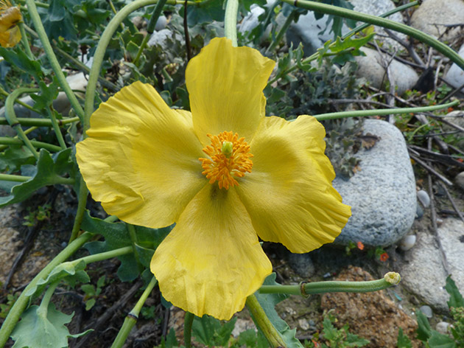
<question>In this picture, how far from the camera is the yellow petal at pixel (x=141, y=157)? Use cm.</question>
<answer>~11.0 centimeters</answer>
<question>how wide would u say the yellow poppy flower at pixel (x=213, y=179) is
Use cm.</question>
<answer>~5.8 centimeters</answer>
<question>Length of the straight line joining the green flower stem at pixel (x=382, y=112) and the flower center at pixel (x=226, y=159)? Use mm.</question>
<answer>~60 millimeters</answer>
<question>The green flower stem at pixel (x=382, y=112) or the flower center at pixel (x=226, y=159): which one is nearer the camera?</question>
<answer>The flower center</answer>
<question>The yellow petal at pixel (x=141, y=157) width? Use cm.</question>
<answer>~3.3 centimeters</answer>
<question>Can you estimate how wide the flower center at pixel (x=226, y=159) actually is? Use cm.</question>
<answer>~1.4 centimeters</answer>
